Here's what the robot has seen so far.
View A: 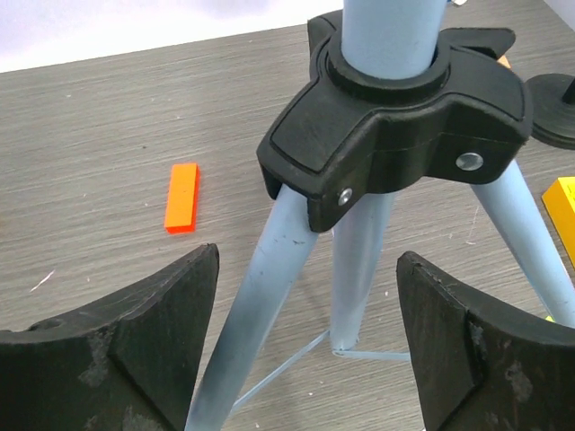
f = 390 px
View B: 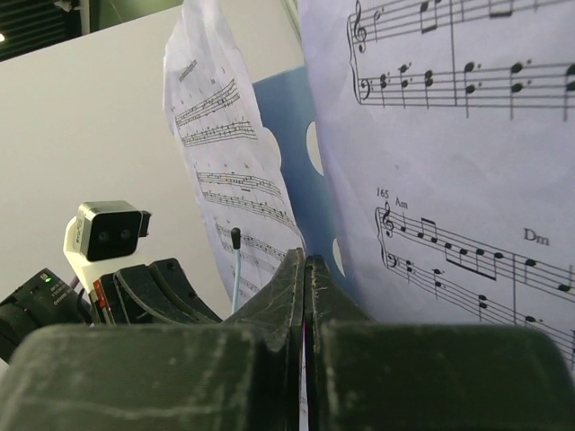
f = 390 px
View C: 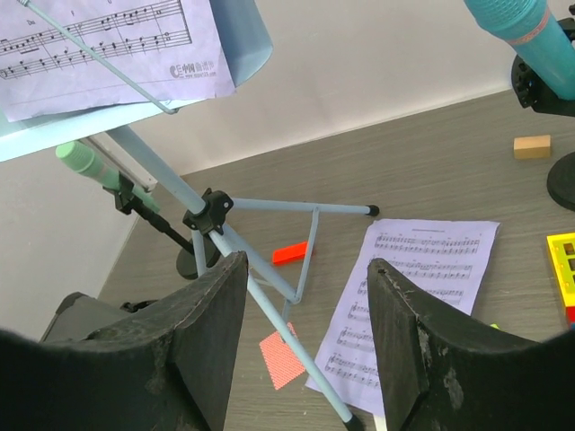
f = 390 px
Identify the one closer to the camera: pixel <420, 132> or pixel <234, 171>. pixel <420, 132>
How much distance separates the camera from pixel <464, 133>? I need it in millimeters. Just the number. 687
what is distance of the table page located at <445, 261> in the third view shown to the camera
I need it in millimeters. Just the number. 539
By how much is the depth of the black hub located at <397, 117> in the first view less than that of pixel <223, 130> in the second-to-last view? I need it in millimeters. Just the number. 92
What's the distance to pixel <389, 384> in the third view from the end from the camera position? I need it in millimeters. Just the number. 293
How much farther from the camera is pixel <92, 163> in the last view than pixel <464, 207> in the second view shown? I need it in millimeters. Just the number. 566
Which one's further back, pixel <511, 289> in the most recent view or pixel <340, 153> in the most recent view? pixel <340, 153> in the most recent view
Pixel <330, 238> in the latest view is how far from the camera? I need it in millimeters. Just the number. 697
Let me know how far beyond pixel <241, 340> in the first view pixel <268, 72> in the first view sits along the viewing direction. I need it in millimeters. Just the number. 389
